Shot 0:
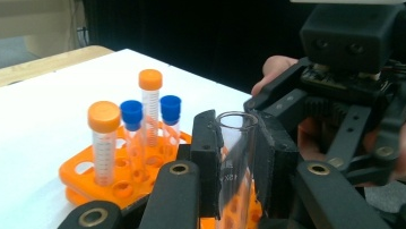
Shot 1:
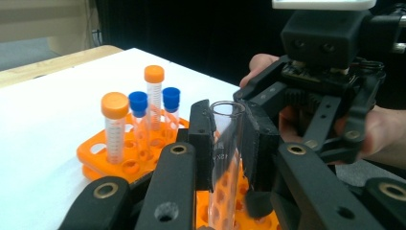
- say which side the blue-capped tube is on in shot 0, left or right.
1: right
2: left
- 2: left
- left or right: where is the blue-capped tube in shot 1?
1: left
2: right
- 1: left
